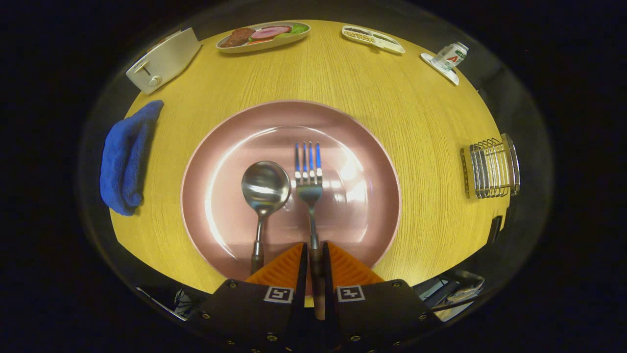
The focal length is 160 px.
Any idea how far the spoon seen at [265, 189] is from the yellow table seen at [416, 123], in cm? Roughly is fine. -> Close to 22 centimeters.
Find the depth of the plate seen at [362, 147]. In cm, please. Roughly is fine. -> 15 centimeters from the camera.
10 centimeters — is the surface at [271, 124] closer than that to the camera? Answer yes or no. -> No
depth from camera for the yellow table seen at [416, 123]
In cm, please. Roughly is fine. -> 19 centimeters.
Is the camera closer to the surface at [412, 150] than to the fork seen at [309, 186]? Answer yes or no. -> No
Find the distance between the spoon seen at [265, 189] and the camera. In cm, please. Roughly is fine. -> I'd say 14 centimeters.
